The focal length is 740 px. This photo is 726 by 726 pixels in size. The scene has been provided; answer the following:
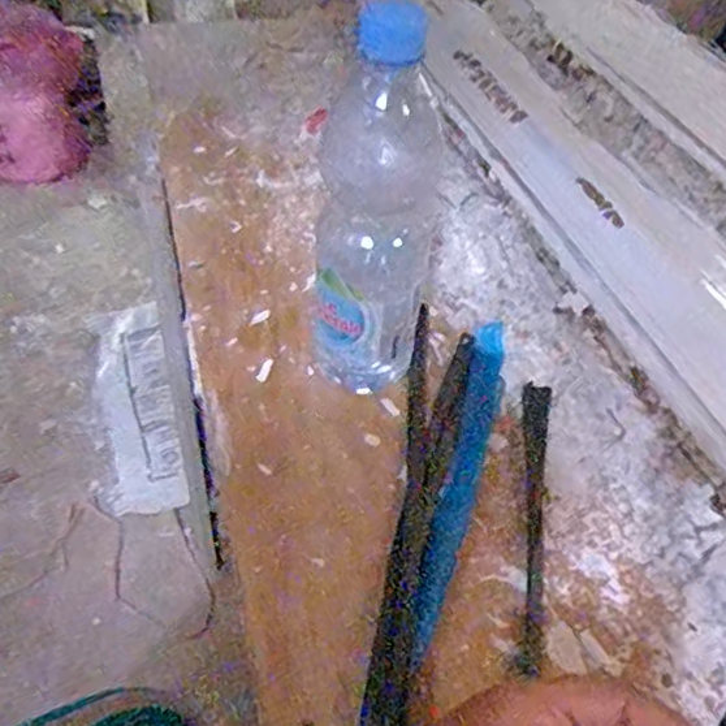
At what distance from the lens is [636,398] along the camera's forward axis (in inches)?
19.97

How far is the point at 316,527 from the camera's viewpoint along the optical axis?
0.428m

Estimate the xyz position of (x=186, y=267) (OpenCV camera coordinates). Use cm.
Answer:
(-14.0, -7.6, 58.6)

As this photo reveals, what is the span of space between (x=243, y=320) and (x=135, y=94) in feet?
5.813

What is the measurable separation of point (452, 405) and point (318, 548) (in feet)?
0.445

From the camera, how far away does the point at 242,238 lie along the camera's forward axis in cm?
61.9

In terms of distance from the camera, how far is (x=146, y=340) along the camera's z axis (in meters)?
1.677

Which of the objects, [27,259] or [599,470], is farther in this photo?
[27,259]

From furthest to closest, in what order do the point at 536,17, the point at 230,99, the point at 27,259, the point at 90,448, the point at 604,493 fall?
1. the point at 27,259
2. the point at 90,448
3. the point at 536,17
4. the point at 230,99
5. the point at 604,493

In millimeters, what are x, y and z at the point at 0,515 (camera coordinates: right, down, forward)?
(-678, 286, 1377)

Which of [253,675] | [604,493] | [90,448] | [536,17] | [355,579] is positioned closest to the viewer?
[253,675]

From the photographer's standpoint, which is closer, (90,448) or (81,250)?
(90,448)

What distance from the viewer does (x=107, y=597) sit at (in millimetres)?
1264

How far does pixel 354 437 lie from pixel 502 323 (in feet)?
0.514

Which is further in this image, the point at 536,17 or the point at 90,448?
the point at 90,448

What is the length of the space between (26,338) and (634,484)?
1.573m

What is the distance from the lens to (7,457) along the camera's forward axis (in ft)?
4.856

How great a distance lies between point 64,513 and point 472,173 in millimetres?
1073

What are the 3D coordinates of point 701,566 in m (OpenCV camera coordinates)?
(0.192, 0.115, 0.416)

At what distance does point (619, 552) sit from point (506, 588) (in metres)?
0.074

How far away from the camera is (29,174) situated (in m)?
2.245

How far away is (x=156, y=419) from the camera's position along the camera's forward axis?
152.2 centimetres

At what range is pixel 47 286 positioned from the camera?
6.116ft
